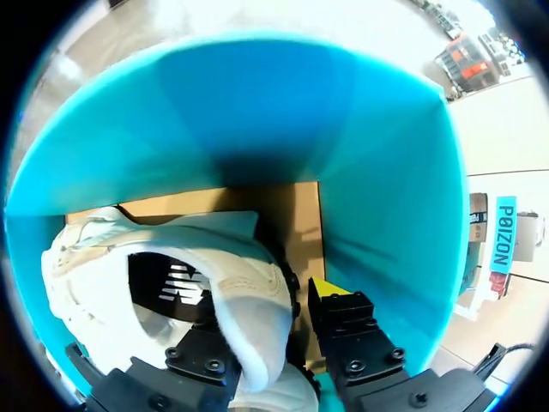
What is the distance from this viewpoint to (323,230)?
167mm

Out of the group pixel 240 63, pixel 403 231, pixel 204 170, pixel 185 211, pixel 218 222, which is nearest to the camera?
pixel 240 63

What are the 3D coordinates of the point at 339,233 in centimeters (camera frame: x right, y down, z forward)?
(4.1, 1.8, 13.7)

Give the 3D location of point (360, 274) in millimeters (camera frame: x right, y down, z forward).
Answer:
(50, 43, 111)

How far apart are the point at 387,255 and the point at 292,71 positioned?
91 mm

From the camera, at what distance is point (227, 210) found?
0.153m

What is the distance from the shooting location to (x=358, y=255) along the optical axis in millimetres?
112

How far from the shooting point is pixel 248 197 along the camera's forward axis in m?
0.157

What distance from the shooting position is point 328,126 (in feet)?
0.213

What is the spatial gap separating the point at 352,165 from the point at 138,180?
0.459ft

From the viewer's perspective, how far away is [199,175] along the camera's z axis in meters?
0.106

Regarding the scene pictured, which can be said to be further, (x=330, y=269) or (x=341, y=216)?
(x=330, y=269)

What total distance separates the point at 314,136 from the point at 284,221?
0.101 metres

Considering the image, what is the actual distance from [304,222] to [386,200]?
9.6cm

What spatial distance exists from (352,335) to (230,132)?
0.095m

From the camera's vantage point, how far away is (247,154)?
86mm

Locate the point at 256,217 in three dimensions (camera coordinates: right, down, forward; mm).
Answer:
(-23, 5, 141)

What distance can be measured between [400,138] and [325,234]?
0.116 m

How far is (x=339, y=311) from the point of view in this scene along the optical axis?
0.071m

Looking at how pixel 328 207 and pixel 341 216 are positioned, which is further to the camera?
pixel 328 207

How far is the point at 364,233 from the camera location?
0.340 feet

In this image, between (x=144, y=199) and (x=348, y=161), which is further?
(x=144, y=199)

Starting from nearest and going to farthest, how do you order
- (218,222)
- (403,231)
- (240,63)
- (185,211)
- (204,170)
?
(240,63) → (403,231) → (204,170) → (218,222) → (185,211)
